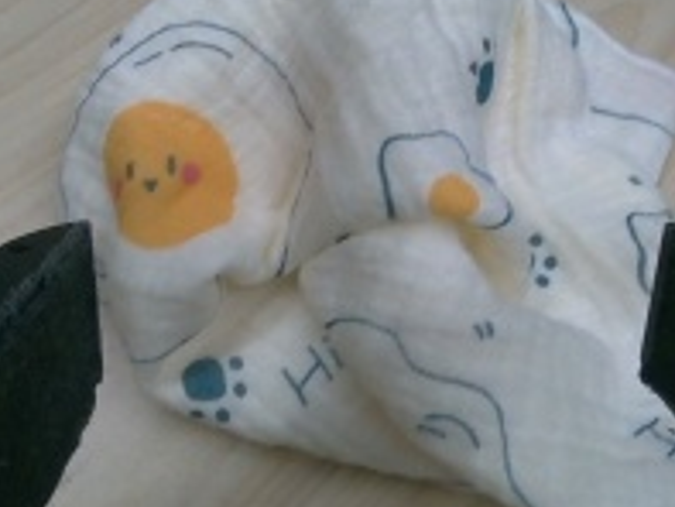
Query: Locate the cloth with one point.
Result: (385, 220)
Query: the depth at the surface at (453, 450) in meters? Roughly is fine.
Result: Estimated at 0.14 m.
